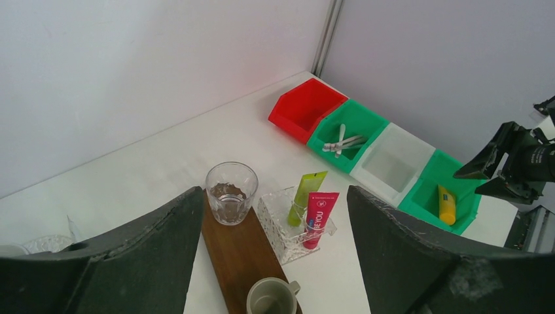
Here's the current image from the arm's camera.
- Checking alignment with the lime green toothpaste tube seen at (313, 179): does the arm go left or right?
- Right.
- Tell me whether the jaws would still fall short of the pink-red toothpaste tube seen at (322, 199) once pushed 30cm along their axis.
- No.
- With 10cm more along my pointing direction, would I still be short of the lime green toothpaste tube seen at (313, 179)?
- Yes.
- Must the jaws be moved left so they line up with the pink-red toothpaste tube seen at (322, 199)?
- No.
